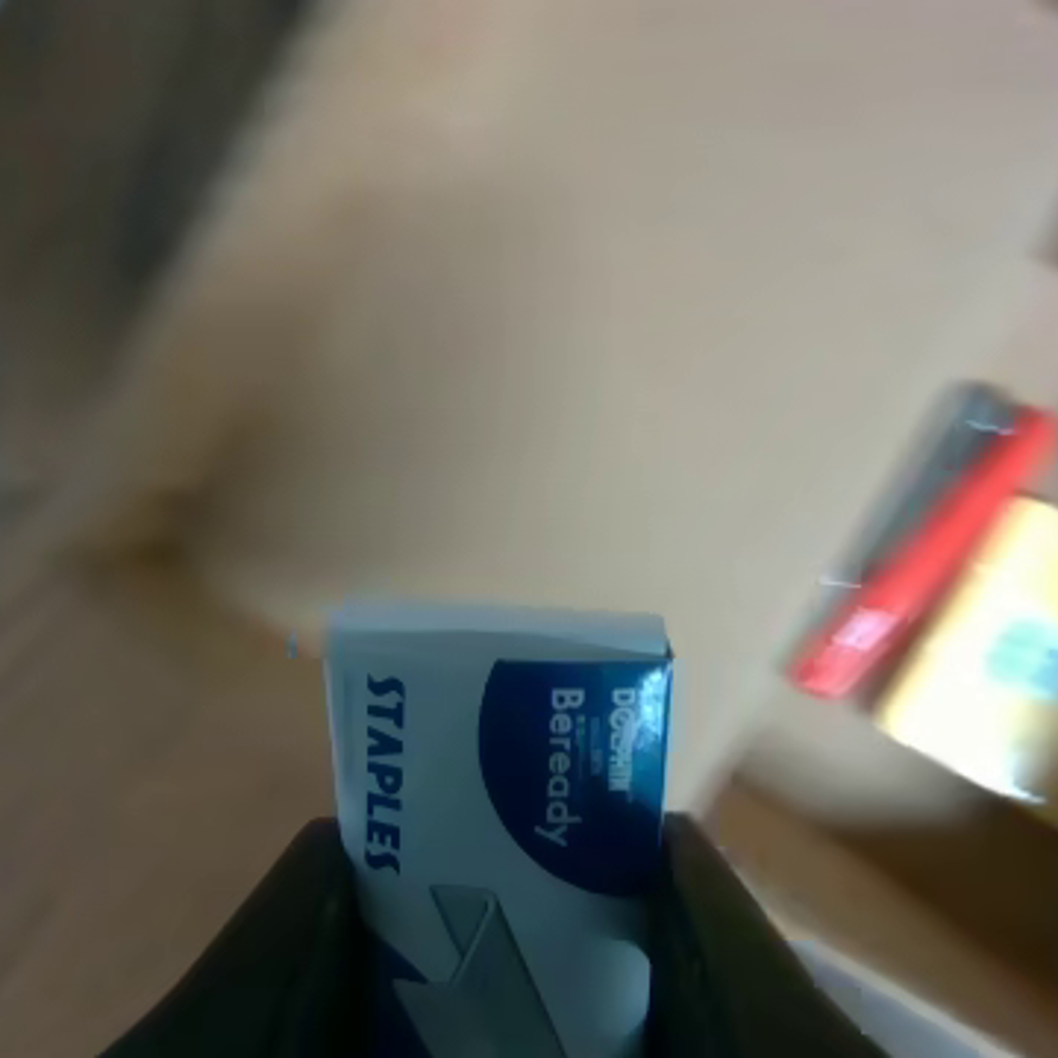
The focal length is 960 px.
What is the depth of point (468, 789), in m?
0.078
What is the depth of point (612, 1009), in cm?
8.1
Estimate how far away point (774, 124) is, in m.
0.197
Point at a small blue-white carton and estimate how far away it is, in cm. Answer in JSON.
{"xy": [495, 700], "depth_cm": 7.7}
